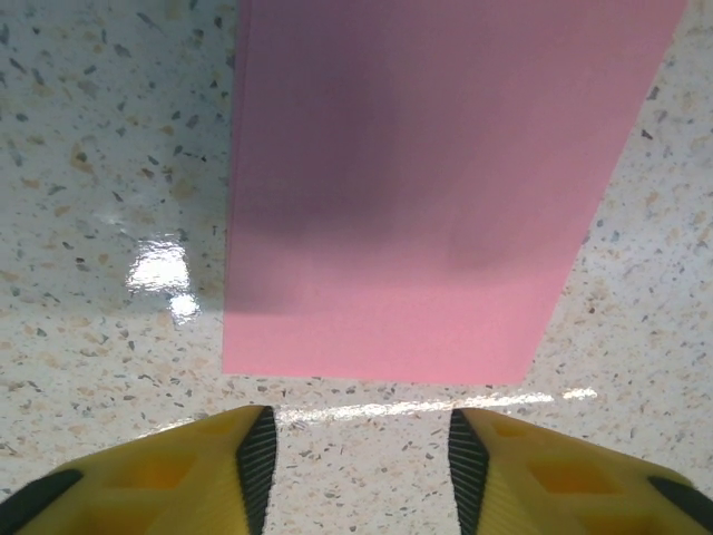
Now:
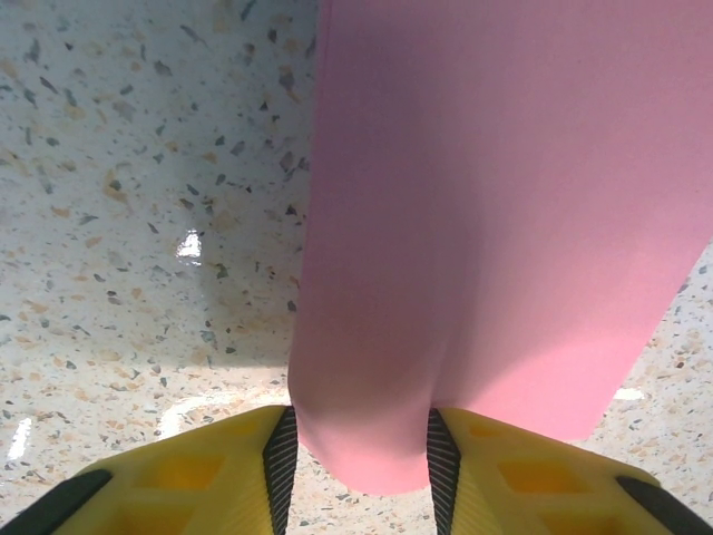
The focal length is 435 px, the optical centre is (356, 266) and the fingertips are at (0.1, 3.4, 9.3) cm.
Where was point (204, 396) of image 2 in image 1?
[170, 358]
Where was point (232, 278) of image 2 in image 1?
[192, 241]
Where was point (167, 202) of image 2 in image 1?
[130, 172]
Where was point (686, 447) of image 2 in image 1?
[606, 387]
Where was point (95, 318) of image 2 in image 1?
[64, 285]
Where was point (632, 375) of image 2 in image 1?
[552, 321]
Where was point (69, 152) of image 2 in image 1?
[38, 126]
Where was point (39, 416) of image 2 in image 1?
[10, 386]
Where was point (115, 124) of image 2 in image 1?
[80, 101]
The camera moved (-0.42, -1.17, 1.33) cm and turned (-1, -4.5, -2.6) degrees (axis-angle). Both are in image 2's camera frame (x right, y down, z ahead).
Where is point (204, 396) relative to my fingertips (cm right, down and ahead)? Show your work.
Same point in image 1: (170, 358)
Lens distortion: small
Without the rotation = (170, 358) rotated by (1, 4.5, 2.6) degrees = (206, 340)
Disparity in y = 340 - 396 = -56 px
Pixels from centre = 340 - 266 = 74 px
Depth = (focal length · move down - pixels from centre · move ahead) / disparity = (435 · (-1.17) - 74 · 1.33) / (-56) = (-508.95 - 98.42) / (-56) = -607.37 / (-56) = 10.8 cm
Right of the camera = (x - centre x) · depth / focal length = (204 - 356) · 10.8 / 435 = -3.8 cm
Down from the camera = (y - centre y) · depth / focal length = (396 - 266) · 10.8 / 435 = 3.2 cm
From the fingertips = (right, down, depth) - fingertips = (-3.8, 3.2, 10.8) - (0.1, 3.4, 9.3) = (-3.9, -0.2, 1.5) cm
Would the fingertips close on that exact spot? maybe
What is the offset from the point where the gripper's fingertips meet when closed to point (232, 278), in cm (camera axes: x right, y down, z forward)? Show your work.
Same point in image 1: (192, 241)
Lens distortion: small
Without the rotation = (192, 241) rotated by (1, 4.5, 2.6) degrees = (231, 228)
Disparity in y = 228 - 278 = -50 px
Pixels from centre = 228 - 266 = -38 px
Depth = (focal length · move down - pixels from centre · move ahead) / disparity = (435 · (-1.17) - (-38) · 1.33) / (-50) = (-508.95 - (-50.54)) / (-50) = -458.41 / (-50) = 9.2 cm
Right of the camera = (x - centre x) · depth / focal length = (232 - 356) · 9.2 / 435 = -2.6 cm
Down from the camera = (y - centre y) · depth / focal length = (278 - 266) · 9.2 / 435 = 0.3 cm
From the fingertips = (right, down, depth) - fingertips = (-2.6, 0.3, 9.2) - (0.1, 3.4, 9.3) = (-2.7, -3.1, -0.1) cm
Would the fingertips close on that exact spot? no
